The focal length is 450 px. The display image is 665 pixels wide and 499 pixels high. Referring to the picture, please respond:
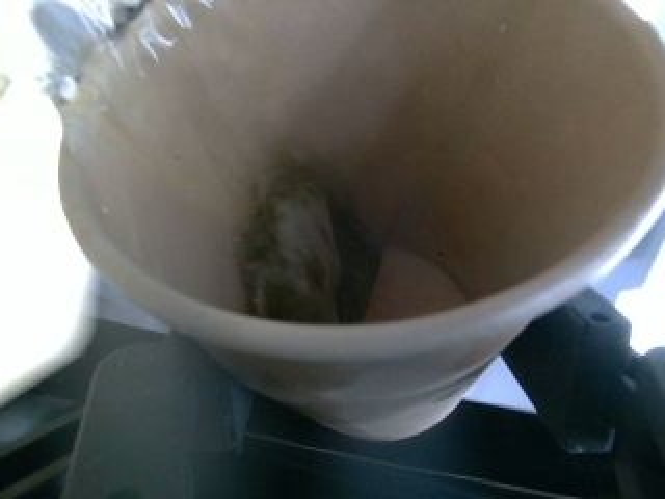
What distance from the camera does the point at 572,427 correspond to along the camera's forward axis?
7.6 centimetres

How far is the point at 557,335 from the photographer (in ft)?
0.259

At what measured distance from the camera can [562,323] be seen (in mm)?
78

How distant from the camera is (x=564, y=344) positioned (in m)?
0.077
